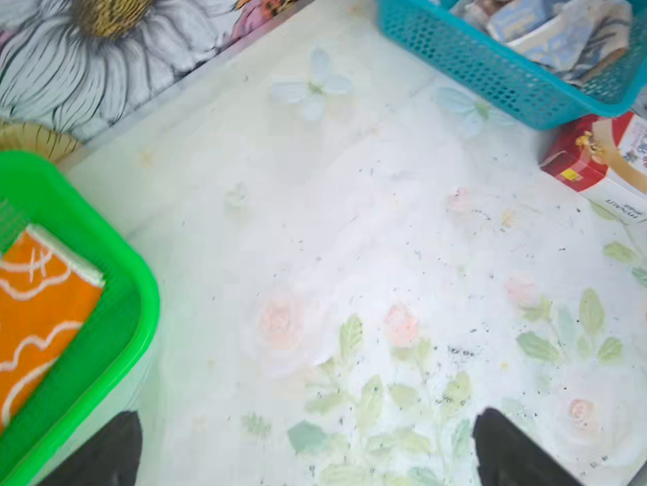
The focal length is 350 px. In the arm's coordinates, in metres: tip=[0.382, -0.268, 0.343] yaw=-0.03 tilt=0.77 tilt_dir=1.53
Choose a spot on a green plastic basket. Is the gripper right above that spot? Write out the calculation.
Green plastic basket: pixel (16, 165)
Spot straight below the gripper: (303, 373)
Error right in the picture ≈ -0.301 m
Error up in the picture ≈ 0.199 m
Picture right, in the arm's axes = (cos(yaw), sin(yaw)) = (cos(-0.03), sin(-0.03)) = (1.000, -0.030)
Picture up, in the arm's axes = (-sin(yaw), cos(yaw)) = (0.030, 1.000)
Move = error right × picture right + error up × picture up = -0.301 × (1.000, -0.030) + 0.199 × (0.030, 1.000) = (-0.295, 0.208) m
Goal = tip + move = (0.382, -0.268) + (-0.295, 0.208) = (0.087, -0.060) m
Distance to move = √((-0.295)² + 0.208²) = 0.361 m
Lined up (within 0.02 m)? 0.361 ≥ 0.02, so no
